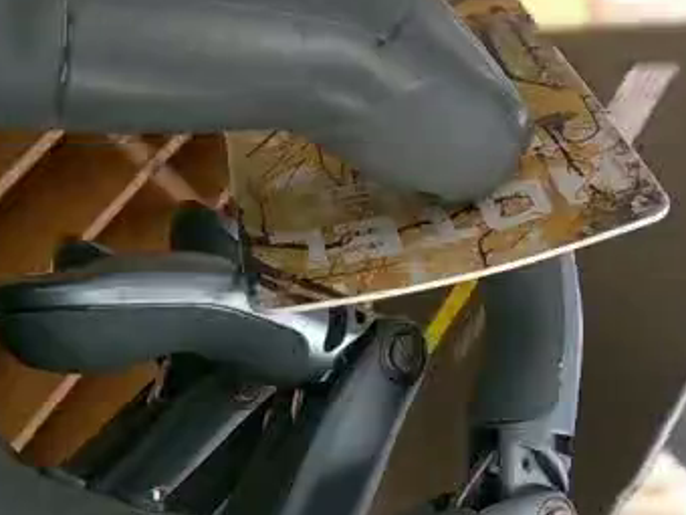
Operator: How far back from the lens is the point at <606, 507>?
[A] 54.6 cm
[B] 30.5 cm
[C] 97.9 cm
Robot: [B] 30.5 cm
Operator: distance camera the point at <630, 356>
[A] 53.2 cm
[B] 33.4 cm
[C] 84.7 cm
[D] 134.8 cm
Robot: [B] 33.4 cm
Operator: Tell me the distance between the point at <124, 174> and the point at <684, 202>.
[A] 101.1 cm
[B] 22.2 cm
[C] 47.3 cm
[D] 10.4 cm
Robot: [B] 22.2 cm
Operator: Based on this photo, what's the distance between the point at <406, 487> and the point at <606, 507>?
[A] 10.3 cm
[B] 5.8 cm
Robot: [A] 10.3 cm
